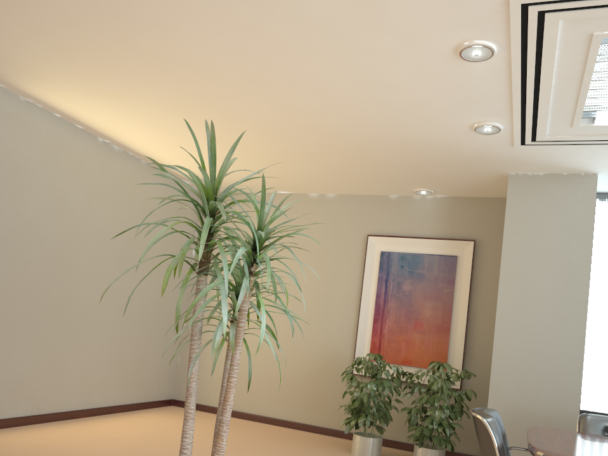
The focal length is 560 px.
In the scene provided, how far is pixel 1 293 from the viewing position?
5.04 m

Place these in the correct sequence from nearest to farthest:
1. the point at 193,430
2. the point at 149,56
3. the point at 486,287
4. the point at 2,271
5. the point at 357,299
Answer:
the point at 193,430
the point at 149,56
the point at 2,271
the point at 486,287
the point at 357,299

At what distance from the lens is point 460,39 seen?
11.3 feet

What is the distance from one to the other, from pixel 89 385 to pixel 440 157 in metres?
4.45

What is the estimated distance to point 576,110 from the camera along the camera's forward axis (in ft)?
13.5

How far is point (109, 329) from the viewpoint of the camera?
6.36 meters

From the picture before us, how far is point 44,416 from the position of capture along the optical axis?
546 centimetres

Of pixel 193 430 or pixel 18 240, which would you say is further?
pixel 18 240

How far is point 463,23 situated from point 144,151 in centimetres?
421

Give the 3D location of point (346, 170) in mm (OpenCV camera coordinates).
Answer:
(467, -627, 6248)

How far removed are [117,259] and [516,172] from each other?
4438 mm

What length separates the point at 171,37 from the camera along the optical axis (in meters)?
3.82

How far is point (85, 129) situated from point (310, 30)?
3359mm

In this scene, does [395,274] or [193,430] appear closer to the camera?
[193,430]

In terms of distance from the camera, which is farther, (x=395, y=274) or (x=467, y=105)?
(x=395, y=274)

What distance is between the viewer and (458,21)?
3252 mm

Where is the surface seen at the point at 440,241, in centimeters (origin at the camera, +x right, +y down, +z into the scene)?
(162, 17, 665)

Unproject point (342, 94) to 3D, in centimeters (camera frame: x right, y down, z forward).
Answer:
(29, -100, 437)

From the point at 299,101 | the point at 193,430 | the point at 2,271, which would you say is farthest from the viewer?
the point at 2,271

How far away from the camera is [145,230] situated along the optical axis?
6.93 meters

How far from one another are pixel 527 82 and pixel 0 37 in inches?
145

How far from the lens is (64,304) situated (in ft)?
18.8

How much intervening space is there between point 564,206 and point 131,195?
4.72 metres
